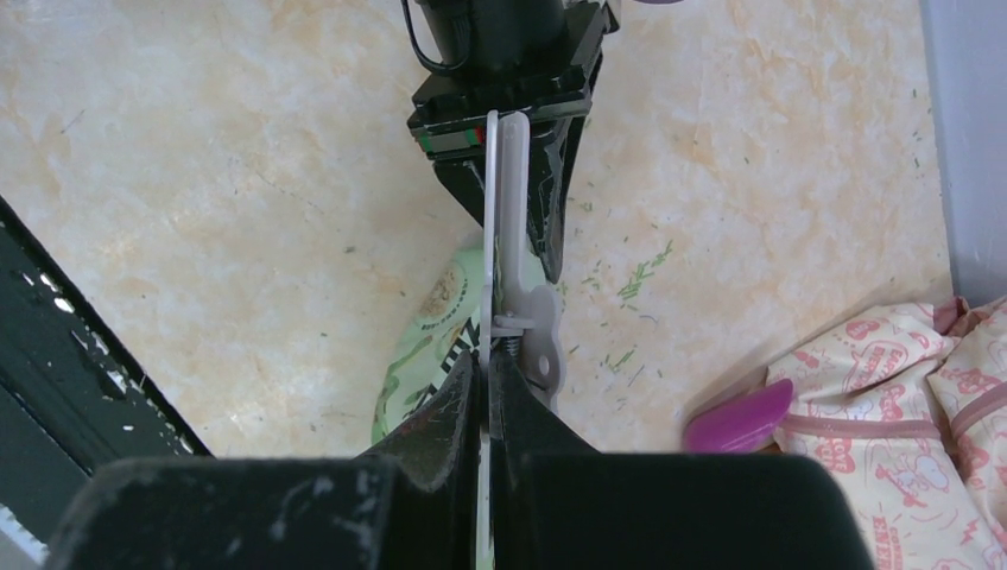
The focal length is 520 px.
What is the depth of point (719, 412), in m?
0.480
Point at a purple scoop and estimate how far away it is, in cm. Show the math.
Position in the image: (728, 430)
Edges: (684, 447), (788, 407)
Size in the image = √((788 − 684)² + (447 − 407)²) = 111 px
Physical size ≈ 9.8 cm
Distance from the camera = focal length × physical size / size in the image = 520 × 9.8 / 111 = 45.9 cm
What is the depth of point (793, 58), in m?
0.433
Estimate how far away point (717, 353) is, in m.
0.490
